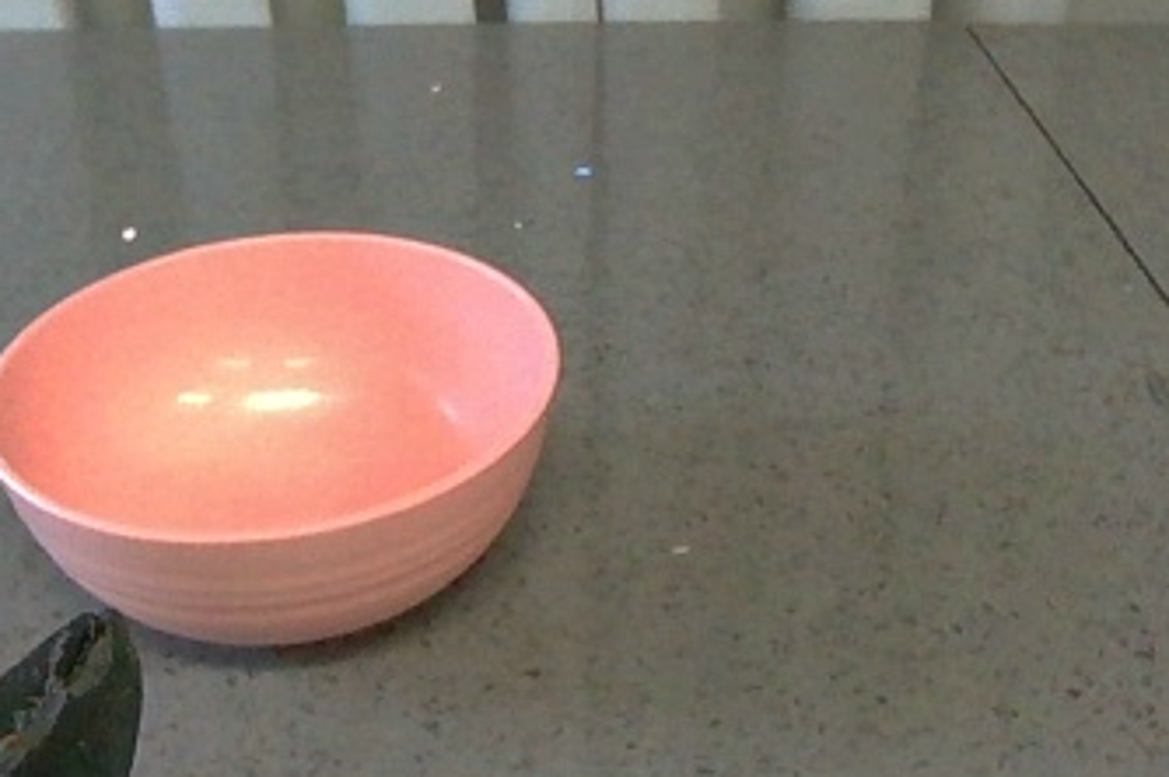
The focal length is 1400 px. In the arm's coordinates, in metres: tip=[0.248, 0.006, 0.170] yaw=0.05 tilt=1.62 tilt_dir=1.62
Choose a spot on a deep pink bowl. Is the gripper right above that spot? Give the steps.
Deep pink bowl: at (274, 428)
Where the gripper would land: below the image
Gap right in the image ≈ -0.089 m
Gap up in the image ≈ 0.254 m
Image right, in the arm's axes = (cos(yaw), sin(yaw)) = (cos(0.05), sin(0.05)) = (0.999, 0.050)
Image up, in the arm's axes = (-sin(yaw), cos(yaw)) = (-0.050, 0.999)
Move = gap right · image right + gap up · image up = -0.089 · (0.999, 0.050) + 0.254 · (-0.050, 0.999) = (-0.102, 0.249) m
Target = tip + move = (0.248, 0.006) + (-0.102, 0.249) = (0.146, 0.255) m
Distance to move = √((-0.102)² + 0.249²) = 0.269 m
Lined up (within 0.02 m)? 0.269 ≥ 0.02, so no
